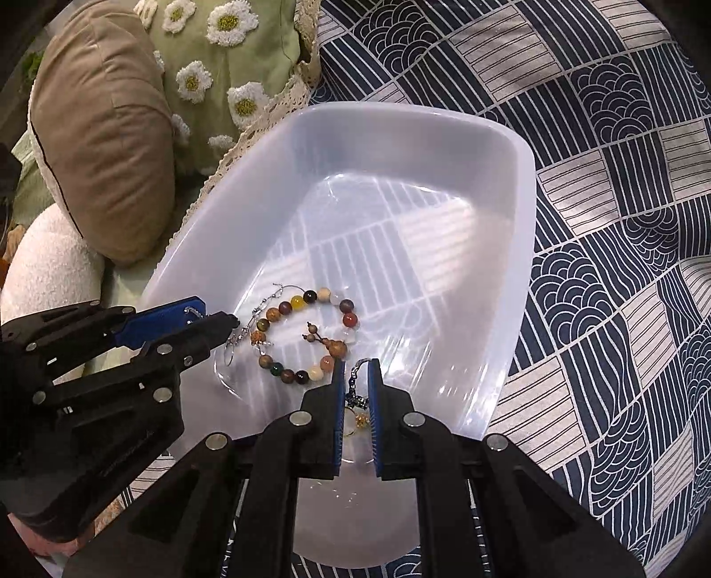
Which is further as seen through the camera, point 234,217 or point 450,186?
point 450,186

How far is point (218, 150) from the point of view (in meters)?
0.23

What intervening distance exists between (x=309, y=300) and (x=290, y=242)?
0.208ft

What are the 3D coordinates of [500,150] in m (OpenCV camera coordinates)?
(0.104, -0.103, 0.153)

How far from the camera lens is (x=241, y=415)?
17.2 cm

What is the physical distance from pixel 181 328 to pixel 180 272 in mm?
76

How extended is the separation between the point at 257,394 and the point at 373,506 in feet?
0.36

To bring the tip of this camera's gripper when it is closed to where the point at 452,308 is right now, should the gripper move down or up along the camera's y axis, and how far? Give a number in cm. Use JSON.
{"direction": "up", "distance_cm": 2.8}

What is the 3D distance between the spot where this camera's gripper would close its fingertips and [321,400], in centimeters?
4.2

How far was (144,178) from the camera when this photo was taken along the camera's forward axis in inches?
6.18

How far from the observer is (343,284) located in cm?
20.1

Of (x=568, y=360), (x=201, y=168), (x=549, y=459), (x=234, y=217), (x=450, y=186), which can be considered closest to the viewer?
(x=549, y=459)

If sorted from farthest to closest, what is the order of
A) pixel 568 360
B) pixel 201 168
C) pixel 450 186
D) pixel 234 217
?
pixel 201 168 → pixel 450 186 → pixel 234 217 → pixel 568 360

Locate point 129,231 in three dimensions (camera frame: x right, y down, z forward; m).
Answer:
(-0.206, -0.059, 0.183)

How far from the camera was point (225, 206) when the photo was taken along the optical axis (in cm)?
18.1

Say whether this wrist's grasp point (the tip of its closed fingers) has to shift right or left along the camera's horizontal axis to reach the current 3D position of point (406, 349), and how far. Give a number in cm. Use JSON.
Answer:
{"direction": "right", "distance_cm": 3.3}

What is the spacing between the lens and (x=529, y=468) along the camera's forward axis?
5.1 centimetres

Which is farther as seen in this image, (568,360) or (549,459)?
(568,360)

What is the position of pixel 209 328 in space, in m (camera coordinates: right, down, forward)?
(-0.072, 0.016, 0.123)

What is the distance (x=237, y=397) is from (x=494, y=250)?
0.20 m

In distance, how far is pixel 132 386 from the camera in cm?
6.9

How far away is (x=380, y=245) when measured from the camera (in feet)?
0.69

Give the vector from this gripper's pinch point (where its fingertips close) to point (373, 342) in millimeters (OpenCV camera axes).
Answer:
(12, -6, 49)

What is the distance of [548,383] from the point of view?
139mm

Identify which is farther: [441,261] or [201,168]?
[201,168]

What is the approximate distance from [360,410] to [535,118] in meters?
0.27

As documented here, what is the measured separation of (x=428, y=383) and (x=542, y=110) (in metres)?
0.24
